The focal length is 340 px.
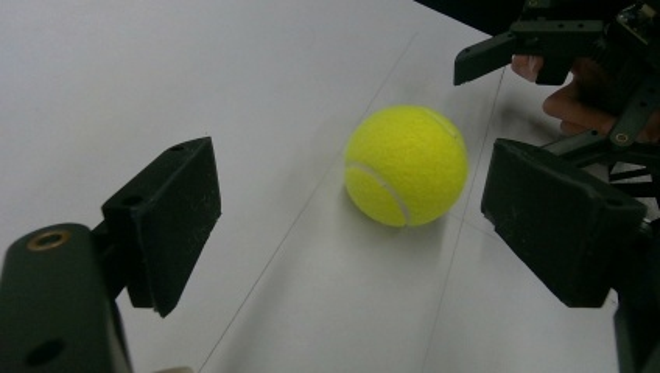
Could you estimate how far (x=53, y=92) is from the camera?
0.659ft

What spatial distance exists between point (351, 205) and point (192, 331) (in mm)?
107

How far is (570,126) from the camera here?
26.4 cm

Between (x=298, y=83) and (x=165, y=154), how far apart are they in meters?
0.183

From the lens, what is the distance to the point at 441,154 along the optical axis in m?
0.158

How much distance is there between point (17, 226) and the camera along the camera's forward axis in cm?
15.6

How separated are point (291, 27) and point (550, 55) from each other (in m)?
0.199

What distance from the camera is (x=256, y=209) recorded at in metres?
0.189

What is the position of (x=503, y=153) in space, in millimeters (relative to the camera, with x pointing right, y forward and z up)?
(48, 92, 9)

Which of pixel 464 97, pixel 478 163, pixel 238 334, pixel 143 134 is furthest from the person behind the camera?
pixel 464 97

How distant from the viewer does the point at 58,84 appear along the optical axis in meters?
0.205

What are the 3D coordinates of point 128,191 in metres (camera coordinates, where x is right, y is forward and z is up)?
(-0.042, 0.071, -0.001)

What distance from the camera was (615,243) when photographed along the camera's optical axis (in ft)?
0.220

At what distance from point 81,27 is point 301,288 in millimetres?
240

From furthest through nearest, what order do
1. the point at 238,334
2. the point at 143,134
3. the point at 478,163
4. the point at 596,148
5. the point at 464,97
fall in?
1. the point at 464,97
2. the point at 478,163
3. the point at 143,134
4. the point at 596,148
5. the point at 238,334

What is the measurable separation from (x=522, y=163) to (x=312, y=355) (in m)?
0.123

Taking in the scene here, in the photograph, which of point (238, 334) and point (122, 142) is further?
point (122, 142)

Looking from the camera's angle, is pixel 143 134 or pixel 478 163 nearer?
pixel 143 134

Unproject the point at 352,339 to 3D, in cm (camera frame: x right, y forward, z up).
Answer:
(1.2, 16.3, -7.5)

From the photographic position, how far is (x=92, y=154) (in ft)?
0.604

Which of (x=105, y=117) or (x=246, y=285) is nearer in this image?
(x=246, y=285)

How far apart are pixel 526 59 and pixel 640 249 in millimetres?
211

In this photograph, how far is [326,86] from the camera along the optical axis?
261 mm
